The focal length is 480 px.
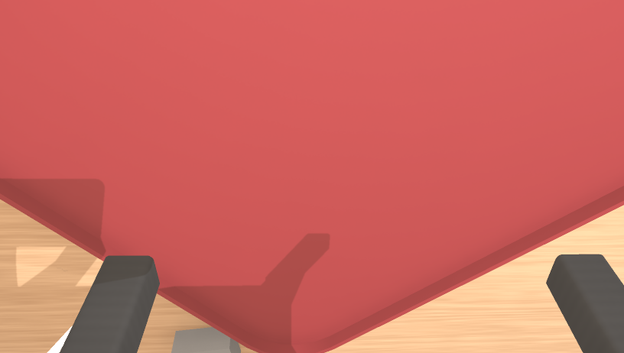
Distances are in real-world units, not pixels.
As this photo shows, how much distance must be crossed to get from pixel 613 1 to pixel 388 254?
13.7cm

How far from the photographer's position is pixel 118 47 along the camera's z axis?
6.54 inches

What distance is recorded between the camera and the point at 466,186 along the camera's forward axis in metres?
0.210

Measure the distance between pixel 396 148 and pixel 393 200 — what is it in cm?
2.8

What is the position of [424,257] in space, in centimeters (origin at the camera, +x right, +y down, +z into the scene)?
(5.5, 4.0, 23.7)

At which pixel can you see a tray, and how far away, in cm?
[313,143], 19.3 cm

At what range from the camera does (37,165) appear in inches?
7.64

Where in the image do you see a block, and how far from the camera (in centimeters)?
(204, 346), 25.9 centimeters

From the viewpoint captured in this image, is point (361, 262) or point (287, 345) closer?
point (361, 262)

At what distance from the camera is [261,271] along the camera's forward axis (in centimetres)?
23.8

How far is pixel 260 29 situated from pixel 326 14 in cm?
2.3

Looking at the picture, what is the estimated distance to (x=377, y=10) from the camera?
162 mm

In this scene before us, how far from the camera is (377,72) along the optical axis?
17.6 cm

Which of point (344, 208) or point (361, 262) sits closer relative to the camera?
point (344, 208)

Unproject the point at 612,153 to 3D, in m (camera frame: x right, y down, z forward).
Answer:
(0.127, -0.009, 0.203)

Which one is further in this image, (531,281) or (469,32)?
(531,281)

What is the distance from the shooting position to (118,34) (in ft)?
0.535

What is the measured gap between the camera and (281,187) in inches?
8.13

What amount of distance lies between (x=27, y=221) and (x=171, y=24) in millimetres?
120
